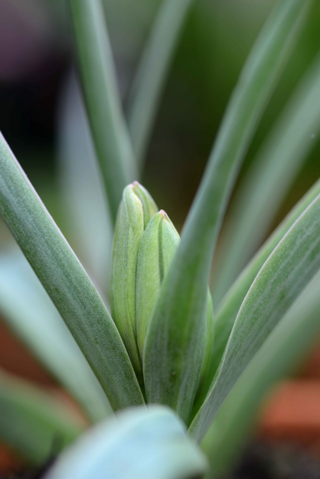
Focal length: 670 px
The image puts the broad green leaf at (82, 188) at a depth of 5.1 in.
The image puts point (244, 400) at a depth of 4.2 in.
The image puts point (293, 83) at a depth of 6.8 in.
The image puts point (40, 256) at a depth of 3.1 in.
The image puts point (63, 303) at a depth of 3.2 in.
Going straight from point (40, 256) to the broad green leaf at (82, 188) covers 2.0 in.
